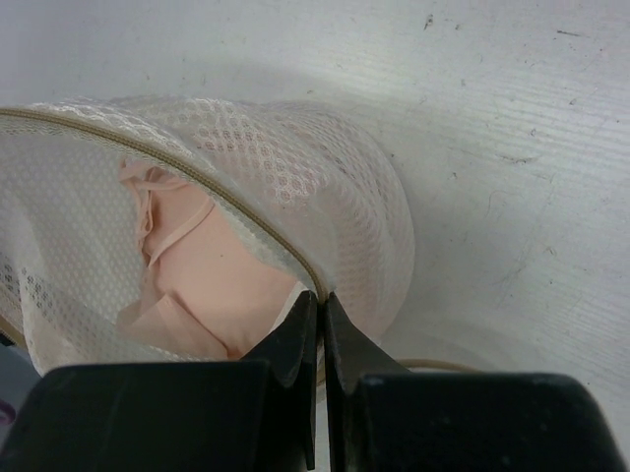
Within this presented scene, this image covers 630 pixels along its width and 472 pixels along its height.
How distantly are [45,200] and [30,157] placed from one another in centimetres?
2.3

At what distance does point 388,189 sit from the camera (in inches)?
7.92

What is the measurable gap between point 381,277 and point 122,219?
14.6cm

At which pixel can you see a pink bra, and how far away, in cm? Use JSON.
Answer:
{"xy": [212, 285], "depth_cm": 21.8}

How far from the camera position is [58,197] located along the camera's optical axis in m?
0.186

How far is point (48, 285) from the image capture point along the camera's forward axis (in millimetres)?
191

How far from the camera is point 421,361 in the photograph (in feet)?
0.720

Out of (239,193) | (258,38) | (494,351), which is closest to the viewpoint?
(239,193)

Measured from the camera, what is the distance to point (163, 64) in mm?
262

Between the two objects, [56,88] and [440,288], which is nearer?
[440,288]

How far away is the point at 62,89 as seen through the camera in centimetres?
30.8

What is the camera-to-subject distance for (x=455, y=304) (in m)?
0.207

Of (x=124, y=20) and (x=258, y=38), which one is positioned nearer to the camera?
(x=258, y=38)

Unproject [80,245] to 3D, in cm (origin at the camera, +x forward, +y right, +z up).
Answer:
(20.0, -12.7, -0.2)

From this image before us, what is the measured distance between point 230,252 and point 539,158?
0.165m

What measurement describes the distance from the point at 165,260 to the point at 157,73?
5.32 inches

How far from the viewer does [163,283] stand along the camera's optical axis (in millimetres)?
224

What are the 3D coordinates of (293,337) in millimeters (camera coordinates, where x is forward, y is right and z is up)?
(97, -7, -24)
